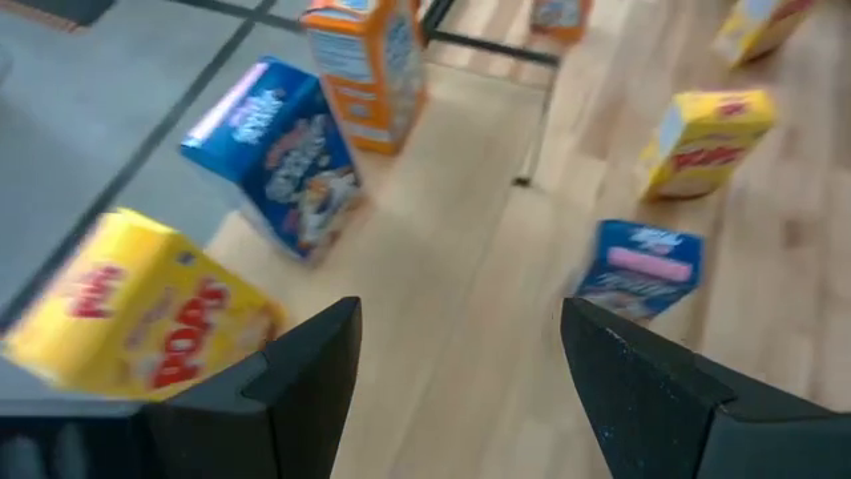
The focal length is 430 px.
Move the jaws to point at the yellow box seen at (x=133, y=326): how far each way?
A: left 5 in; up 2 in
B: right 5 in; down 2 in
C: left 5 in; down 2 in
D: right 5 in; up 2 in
C
